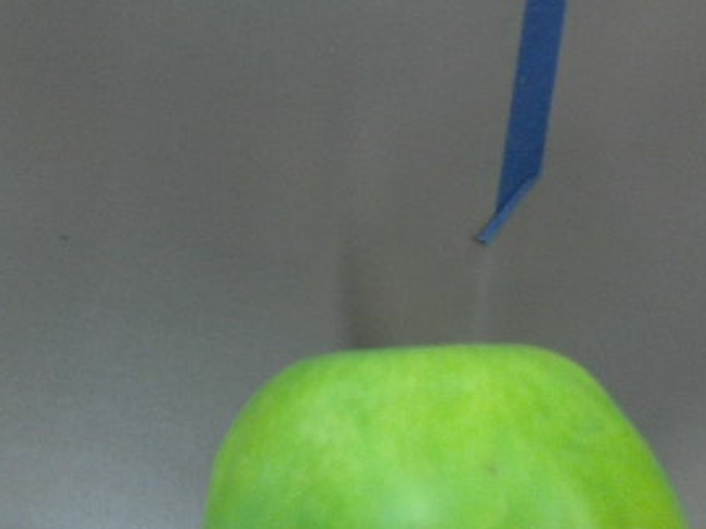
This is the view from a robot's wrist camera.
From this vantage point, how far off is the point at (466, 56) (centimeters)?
About 19.0cm.
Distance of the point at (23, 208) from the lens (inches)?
I'd say 7.9in.
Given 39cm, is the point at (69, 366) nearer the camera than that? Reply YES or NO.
YES
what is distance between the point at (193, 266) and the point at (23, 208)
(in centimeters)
4.7cm
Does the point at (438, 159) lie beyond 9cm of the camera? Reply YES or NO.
YES
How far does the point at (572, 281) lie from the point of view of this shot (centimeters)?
That's 19.2cm.
